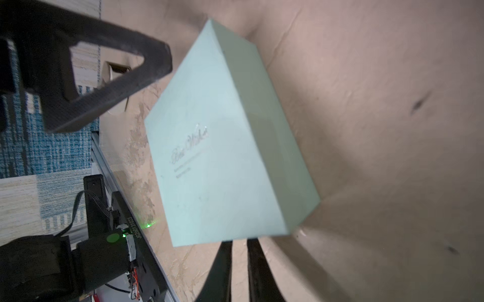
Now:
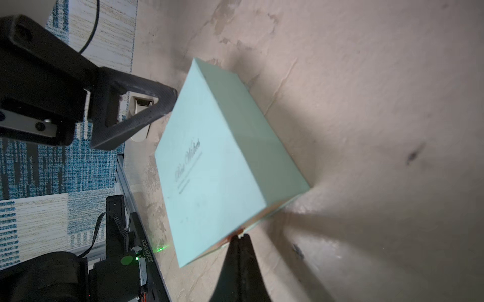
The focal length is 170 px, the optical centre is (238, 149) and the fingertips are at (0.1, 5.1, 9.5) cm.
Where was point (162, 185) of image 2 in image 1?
[154, 164]
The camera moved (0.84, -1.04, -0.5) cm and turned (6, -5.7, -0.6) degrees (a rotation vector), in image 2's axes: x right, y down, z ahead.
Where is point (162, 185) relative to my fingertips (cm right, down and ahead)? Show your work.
Match in image 1: (154, 164)
Lens distortion: small, but non-square pixels can throw off triangulation
Depth by eye ≈ 13.6 cm
Right of the camera ≈ -6.0 cm
Down from the camera ≈ 2.6 cm
From the fingertips = (right, down, depth) - fingertips = (-6.0, 2.6, 13.6) - (0.1, 5.1, 9.5) = (-6.1, -2.5, 4.1) cm
Would closing now pinch that exact spot? no
